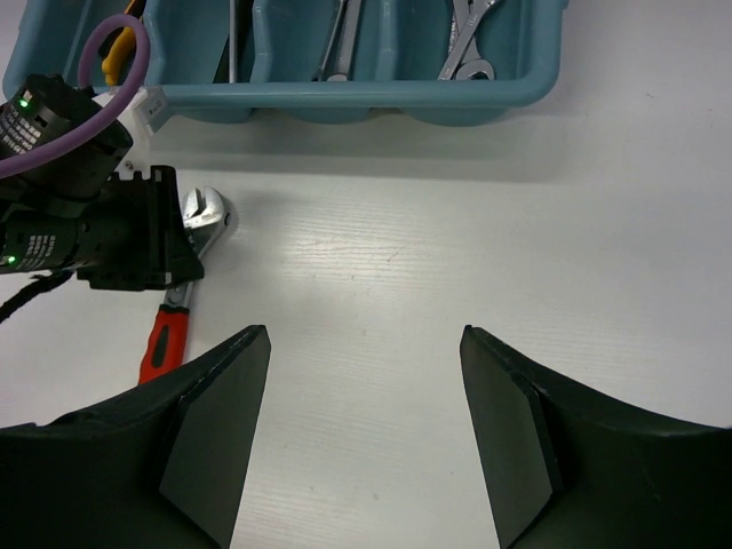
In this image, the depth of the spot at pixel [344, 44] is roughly 453 millimeters.
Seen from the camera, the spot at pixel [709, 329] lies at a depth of 331 millimeters.
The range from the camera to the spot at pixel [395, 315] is 388 millimeters.
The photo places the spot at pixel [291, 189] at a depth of 440 millimeters.
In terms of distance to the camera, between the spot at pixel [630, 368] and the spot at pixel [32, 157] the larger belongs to the spot at pixel [630, 368].
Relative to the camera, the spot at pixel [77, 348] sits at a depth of 454 millimeters.
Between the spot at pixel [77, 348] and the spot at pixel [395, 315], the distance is 328 millimeters.
